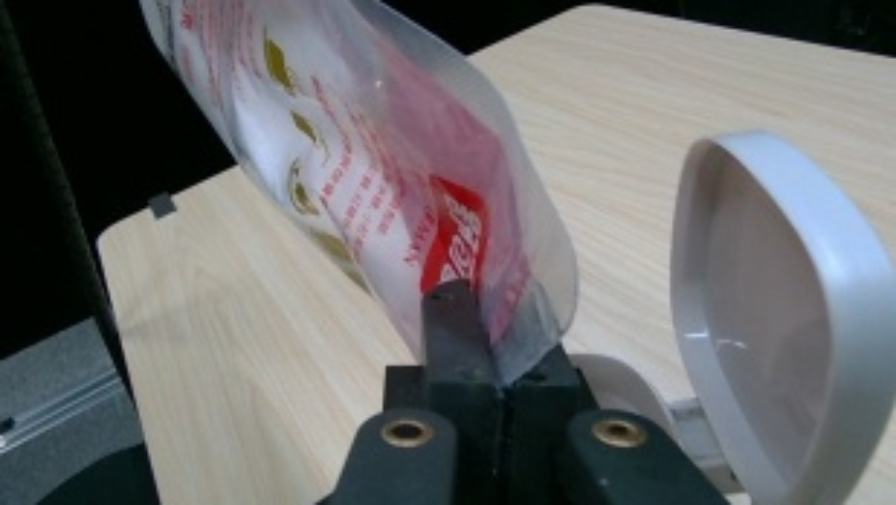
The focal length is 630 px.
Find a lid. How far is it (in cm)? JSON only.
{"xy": [816, 265], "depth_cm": 10.7}
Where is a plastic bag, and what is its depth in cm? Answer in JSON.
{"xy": [363, 123], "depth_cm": 13.5}
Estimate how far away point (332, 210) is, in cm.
14.9
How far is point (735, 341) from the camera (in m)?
0.161
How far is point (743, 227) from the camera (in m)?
0.147
